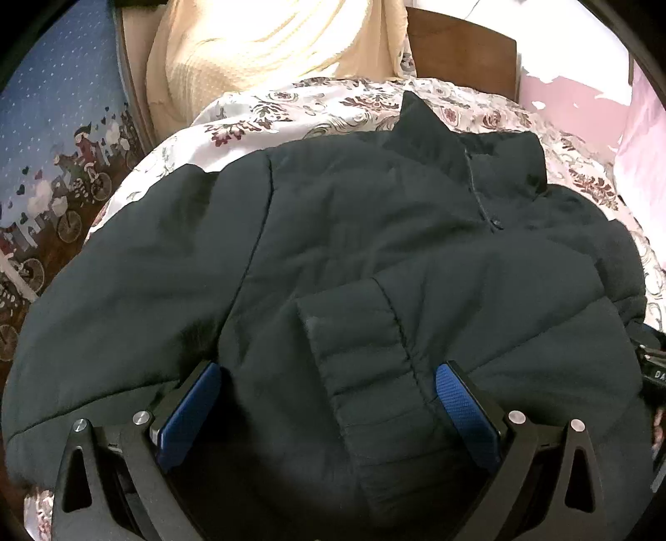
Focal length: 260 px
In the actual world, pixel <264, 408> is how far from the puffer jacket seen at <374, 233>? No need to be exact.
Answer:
The 3D distance between pixel <264, 408> and the puffer jacket seen at <374, 233> comes to 4 in.
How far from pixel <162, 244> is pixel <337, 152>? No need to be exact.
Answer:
The direct distance between pixel <337, 152> and pixel <162, 244> works out to 6 in.
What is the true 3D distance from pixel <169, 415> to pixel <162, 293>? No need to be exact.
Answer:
The distance separating pixel <169, 415> and pixel <162, 293> is roughly 3 in.
